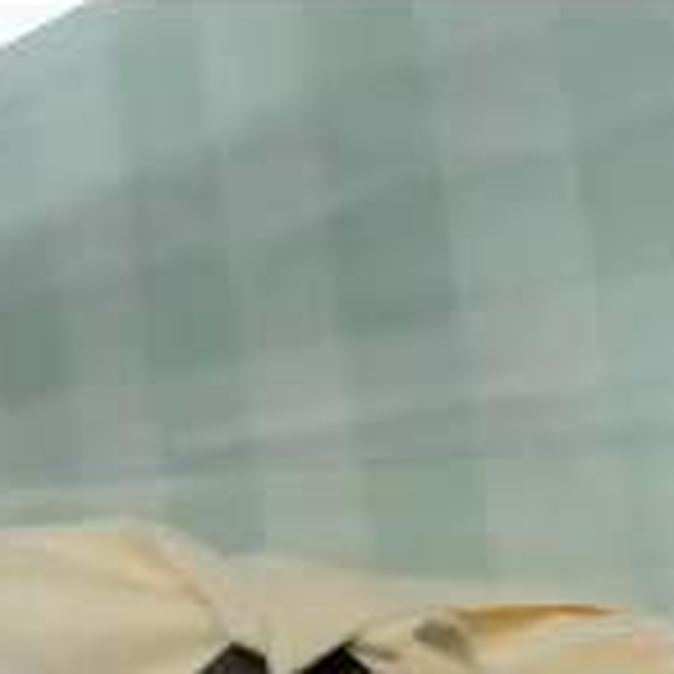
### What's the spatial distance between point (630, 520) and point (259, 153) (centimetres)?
16.4 centimetres.

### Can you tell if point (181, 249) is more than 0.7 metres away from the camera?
Nope.

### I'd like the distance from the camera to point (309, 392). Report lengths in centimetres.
33.6 centimetres.

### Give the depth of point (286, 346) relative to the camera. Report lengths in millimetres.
341 millimetres.

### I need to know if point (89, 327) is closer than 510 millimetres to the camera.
Yep.

